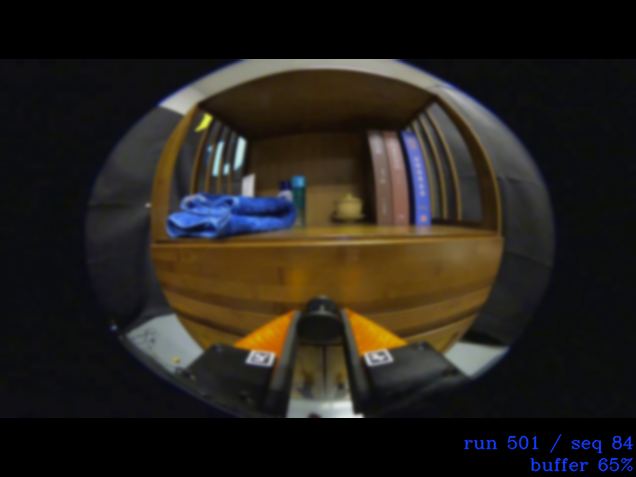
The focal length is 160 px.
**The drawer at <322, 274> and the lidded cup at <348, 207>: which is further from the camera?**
the lidded cup

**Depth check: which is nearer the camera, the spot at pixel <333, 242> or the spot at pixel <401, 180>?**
the spot at pixel <333, 242>

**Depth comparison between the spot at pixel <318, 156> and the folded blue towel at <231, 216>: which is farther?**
the spot at pixel <318, 156>

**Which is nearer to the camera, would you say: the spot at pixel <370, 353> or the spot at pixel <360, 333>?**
the spot at pixel <370, 353>

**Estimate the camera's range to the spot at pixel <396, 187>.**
about 30.1 centimetres

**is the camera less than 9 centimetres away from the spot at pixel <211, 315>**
no

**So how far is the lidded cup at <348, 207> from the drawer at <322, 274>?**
about 28.7 centimetres

